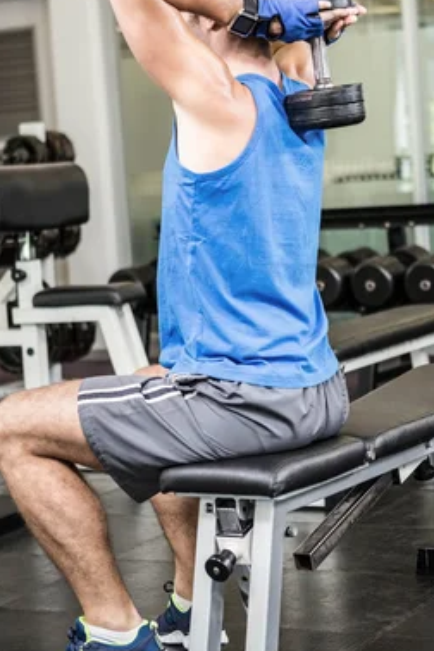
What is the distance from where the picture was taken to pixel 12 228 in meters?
4.47

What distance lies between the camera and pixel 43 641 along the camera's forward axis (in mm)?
3046

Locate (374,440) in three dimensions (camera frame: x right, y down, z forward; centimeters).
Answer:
(27, 20, 259)

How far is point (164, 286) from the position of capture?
2.53m

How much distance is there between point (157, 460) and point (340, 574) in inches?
39.9

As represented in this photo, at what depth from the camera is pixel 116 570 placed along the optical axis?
8.61 feet

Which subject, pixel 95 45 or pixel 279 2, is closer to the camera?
pixel 279 2

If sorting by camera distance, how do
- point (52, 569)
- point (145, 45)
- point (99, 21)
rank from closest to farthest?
1. point (145, 45)
2. point (52, 569)
3. point (99, 21)

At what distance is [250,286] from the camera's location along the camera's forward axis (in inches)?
96.1

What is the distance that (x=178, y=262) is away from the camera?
2.48m

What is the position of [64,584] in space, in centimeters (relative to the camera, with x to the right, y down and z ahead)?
(-35, 59, 345)

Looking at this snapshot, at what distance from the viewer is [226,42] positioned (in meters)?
2.50

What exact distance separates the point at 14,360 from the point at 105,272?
1.79m

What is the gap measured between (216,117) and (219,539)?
0.68 metres

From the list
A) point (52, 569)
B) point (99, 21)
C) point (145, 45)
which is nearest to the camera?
point (145, 45)

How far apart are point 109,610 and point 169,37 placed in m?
0.99

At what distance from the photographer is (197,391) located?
247cm

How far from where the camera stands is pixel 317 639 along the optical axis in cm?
291

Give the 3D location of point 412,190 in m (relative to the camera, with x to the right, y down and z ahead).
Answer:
(0.91, -0.63, 6.93)

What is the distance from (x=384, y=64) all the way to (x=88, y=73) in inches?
60.6

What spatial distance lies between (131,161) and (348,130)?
122 centimetres

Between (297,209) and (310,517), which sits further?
(310,517)

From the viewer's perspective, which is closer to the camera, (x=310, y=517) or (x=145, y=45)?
(x=145, y=45)
